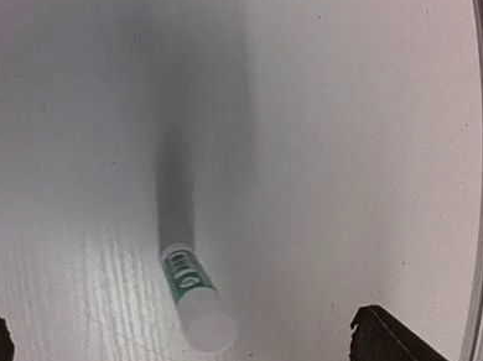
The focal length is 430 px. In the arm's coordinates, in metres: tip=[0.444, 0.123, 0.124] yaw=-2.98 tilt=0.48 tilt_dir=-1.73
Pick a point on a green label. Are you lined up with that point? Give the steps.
Green label: pixel (188, 278)
Going straight down, the gripper lands at: (141, 221)
Offset right in the picture ≈ 0.017 m
Offset up in the picture ≈ -0.015 m
Picture right, in the arm's axes = (cos(yaw), sin(yaw)) = (cos(-2.98), sin(-2.98)) = (-0.987, -0.161)
Picture up, in the arm's axes = (-sin(yaw), cos(yaw)) = (0.161, -0.987)
Move = offset right * picture right + offset up * picture up = 0.017 * (-0.987, -0.161) + (-0.015) * (0.161, -0.987) = (-0.019, 0.012) m
Target = tip + move = (0.444, 0.123) + (-0.019, 0.012) = (0.425, 0.135) m
Distance to move = sqrt((-0.019)^2 + 0.012^2) = 0.022 m
Lined up (within 0.02 m)? 0.022 >= 0.02, so no
